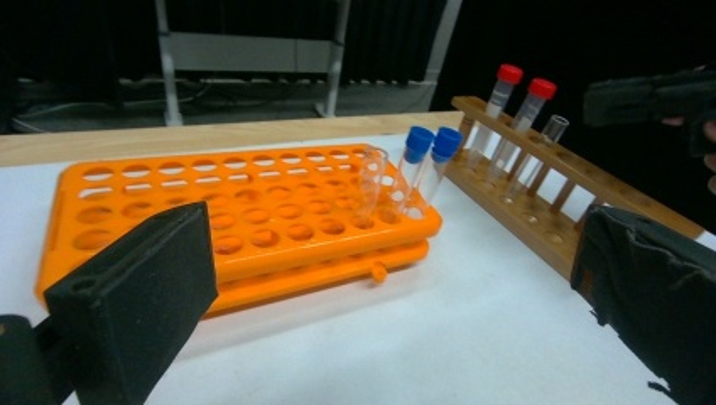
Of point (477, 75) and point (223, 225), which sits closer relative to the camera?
point (223, 225)

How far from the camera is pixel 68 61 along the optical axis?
55.63 inches

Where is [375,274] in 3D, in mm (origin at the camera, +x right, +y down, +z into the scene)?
(13, 51, 263)

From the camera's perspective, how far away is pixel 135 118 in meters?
1.632

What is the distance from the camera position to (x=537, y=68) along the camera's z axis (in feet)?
3.641

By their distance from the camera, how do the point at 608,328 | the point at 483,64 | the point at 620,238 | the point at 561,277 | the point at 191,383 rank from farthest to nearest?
the point at 483,64 > the point at 561,277 > the point at 608,328 > the point at 191,383 > the point at 620,238

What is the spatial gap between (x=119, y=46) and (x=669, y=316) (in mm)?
2218

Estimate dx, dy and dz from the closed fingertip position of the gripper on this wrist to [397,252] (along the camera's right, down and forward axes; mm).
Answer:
(20, 29, 161)

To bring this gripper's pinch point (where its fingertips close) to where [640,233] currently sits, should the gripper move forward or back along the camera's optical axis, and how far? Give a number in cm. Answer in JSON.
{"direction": "back", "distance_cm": 4.3}

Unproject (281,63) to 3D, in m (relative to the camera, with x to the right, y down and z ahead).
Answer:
(-0.365, -0.665, 1.735)

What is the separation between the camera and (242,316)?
234 millimetres

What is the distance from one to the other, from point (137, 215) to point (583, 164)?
1.132ft

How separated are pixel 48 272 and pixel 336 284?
166mm

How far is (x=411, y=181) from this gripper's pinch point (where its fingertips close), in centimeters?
13.4

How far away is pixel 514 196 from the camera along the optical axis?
39.0cm

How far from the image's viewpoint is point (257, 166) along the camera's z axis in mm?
287

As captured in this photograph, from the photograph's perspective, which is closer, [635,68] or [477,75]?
[635,68]

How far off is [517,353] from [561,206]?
0.185 m

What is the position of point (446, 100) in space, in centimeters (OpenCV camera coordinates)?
(37.0, -43.1, 153.1)

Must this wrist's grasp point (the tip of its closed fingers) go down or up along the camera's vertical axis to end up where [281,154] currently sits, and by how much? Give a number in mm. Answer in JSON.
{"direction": "up", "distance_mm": 49}

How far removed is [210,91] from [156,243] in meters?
2.130

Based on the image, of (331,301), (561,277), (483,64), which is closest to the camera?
(331,301)

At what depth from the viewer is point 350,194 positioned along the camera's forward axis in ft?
0.917

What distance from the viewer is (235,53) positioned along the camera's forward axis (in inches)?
63.31

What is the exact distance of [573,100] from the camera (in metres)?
1.017

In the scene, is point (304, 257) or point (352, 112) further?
point (352, 112)

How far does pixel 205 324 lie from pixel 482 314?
0.631 feet
